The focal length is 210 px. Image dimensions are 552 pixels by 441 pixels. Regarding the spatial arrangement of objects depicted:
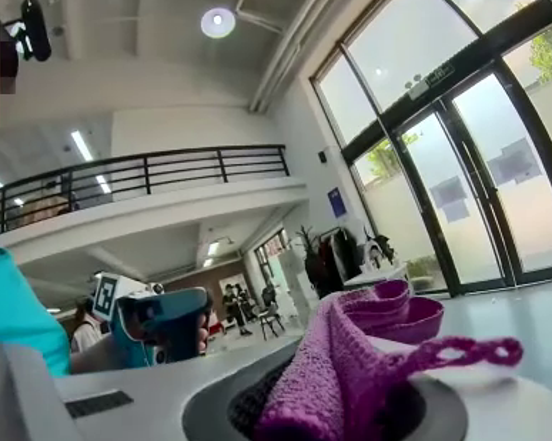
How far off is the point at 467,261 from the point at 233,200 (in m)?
3.625

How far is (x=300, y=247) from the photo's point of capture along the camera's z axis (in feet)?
13.343

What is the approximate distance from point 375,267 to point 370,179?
1.535 meters

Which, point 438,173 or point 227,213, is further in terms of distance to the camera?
point 227,213

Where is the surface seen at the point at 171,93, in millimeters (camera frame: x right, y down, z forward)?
(-2233, -2564, 4077)

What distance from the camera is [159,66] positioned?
3.968 metres

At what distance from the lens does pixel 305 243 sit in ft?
11.488

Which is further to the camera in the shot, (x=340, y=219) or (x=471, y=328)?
(x=340, y=219)

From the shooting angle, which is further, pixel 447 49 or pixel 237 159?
pixel 237 159

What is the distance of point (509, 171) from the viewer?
140.9cm

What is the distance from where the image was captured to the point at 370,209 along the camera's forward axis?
3.360m

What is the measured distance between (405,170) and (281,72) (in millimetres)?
3087

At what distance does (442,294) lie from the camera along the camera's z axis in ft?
7.523

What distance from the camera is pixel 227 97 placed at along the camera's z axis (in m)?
4.551

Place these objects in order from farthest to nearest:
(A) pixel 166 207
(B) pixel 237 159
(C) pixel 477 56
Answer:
1. (B) pixel 237 159
2. (A) pixel 166 207
3. (C) pixel 477 56

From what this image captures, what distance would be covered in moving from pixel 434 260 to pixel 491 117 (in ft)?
6.548

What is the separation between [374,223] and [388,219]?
0.302 metres

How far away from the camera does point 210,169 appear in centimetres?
396.9

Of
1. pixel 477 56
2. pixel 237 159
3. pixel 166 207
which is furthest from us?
pixel 237 159

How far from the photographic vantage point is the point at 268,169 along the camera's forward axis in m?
4.452

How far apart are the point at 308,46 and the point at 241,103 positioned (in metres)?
1.949

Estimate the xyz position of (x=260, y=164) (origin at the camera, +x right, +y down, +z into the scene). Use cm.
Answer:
(-33.8, -113.2, 441.3)

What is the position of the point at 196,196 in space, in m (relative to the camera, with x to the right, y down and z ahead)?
(-1.269, -0.381, 3.443)
